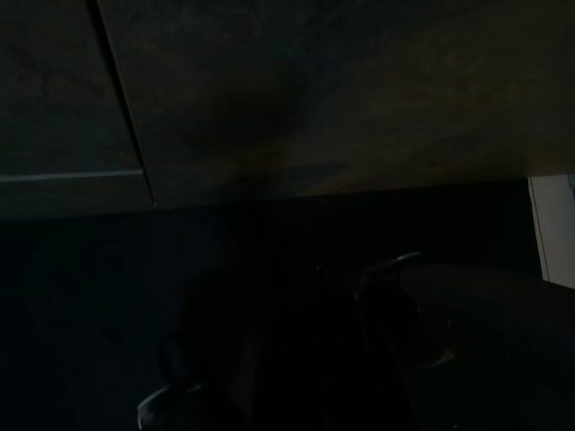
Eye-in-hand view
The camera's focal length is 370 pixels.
(1) Say which is more distant from the camera: pixel (545, 215) or pixel (152, 294).
Solution: pixel (545, 215)
(2) I want to know how far pixel (128, 257) is from the camera. (Unit: inches) Just the number.
Solution: 23.0
(3) Estimate the distance from the camera to pixel (535, 196). (Unit: inches) Just the number.
Solution: 33.6
(4) camera distance: pixel (195, 168) less than pixel (531, 242)? Answer yes or no.
Solution: yes
